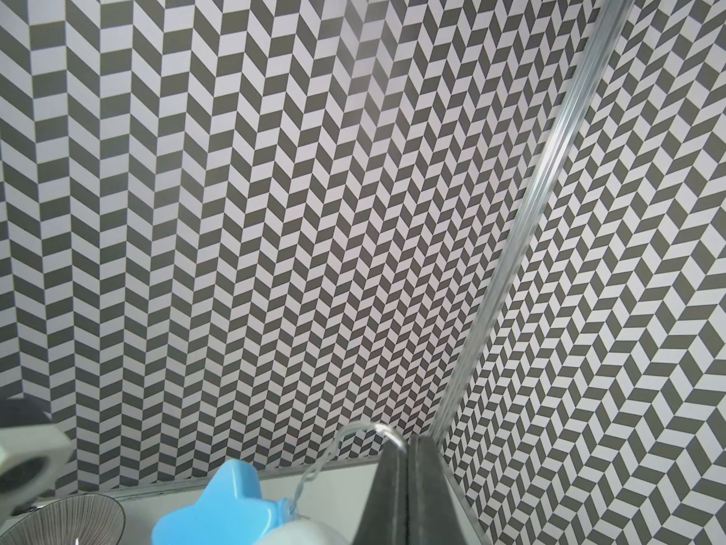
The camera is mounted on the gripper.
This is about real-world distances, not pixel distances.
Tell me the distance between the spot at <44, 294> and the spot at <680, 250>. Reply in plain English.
The distance of the spot at <44, 294> from the spot at <680, 250> is about 84.7 centimetres.
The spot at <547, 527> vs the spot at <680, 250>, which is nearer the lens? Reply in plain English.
Between the spot at <547, 527> and the spot at <680, 250>, the lens is nearest to the spot at <547, 527>.
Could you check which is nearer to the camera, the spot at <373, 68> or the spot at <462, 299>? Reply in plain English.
Measured from the camera, the closer of the spot at <373, 68> and the spot at <462, 299> is the spot at <373, 68>.
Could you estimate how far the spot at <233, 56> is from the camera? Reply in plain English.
Judging by eye, the spot at <233, 56> is 39.2 centimetres from the camera.
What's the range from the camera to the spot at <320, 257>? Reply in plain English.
The spot at <320, 257> has a depth from the camera of 52.3 centimetres.
